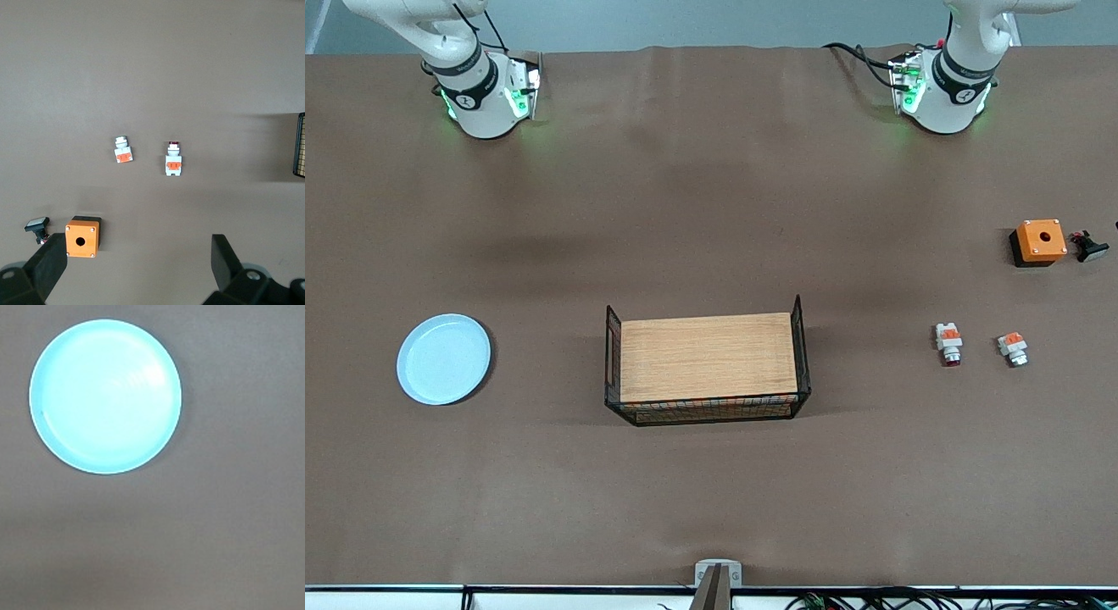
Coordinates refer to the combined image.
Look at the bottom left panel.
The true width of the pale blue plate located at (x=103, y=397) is 18.7 centimeters.
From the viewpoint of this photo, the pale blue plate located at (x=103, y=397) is 61.2 centimeters away.
